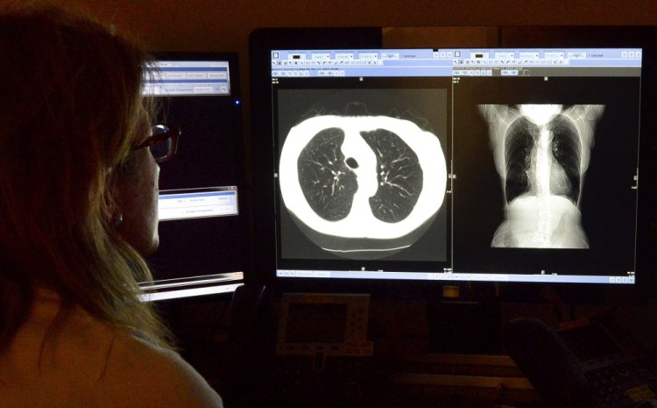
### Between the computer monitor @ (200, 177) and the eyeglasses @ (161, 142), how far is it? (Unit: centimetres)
31.8 cm

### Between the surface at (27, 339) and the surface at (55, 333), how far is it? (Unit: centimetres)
3.0 cm

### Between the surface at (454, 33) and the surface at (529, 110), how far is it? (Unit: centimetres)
17.6 cm

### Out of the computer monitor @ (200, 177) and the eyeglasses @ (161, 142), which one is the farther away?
The computer monitor

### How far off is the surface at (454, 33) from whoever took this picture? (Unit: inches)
64.0 in

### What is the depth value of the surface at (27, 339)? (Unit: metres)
1.088 m

